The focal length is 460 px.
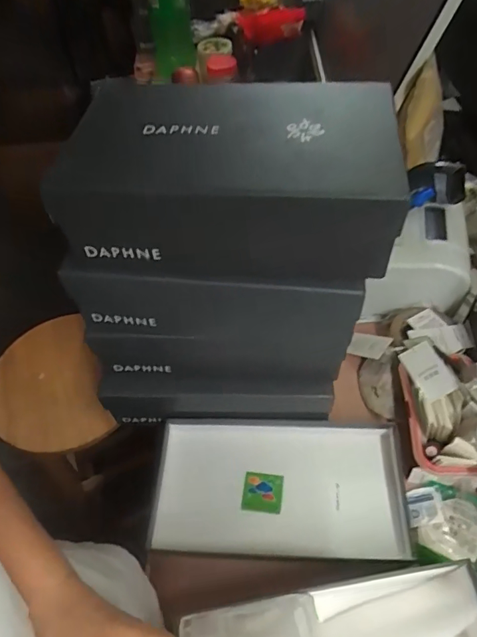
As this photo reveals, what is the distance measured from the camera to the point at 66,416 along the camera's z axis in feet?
2.588

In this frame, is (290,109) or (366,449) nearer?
(290,109)

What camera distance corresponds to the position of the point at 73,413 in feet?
2.598

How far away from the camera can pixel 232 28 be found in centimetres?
117.2

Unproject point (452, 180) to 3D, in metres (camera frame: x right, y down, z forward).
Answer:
(0.297, -0.192, 0.644)

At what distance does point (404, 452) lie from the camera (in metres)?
0.603

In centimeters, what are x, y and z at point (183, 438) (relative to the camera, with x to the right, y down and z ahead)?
(-7.5, 16.3, 63.1)

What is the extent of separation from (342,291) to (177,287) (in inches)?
6.18

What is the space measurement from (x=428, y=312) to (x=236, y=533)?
16.44 inches

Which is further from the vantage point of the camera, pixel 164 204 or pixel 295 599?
pixel 295 599

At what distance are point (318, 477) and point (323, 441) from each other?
0.047 metres

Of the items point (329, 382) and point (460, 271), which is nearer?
point (329, 382)

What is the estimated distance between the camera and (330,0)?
1328 mm

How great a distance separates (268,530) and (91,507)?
540mm

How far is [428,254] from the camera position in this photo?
0.647 metres

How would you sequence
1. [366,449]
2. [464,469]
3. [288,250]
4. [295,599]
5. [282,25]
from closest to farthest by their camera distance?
[288,250], [295,599], [464,469], [366,449], [282,25]

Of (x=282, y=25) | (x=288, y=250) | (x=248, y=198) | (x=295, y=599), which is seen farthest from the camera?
(x=282, y=25)

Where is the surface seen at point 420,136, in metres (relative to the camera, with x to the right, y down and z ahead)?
(0.296, -0.297, 0.754)

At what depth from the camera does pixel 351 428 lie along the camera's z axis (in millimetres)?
620

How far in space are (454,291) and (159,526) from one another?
517 millimetres

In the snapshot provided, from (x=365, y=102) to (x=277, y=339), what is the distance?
24.6 centimetres

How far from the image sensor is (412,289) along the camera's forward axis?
683mm

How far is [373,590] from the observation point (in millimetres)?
516
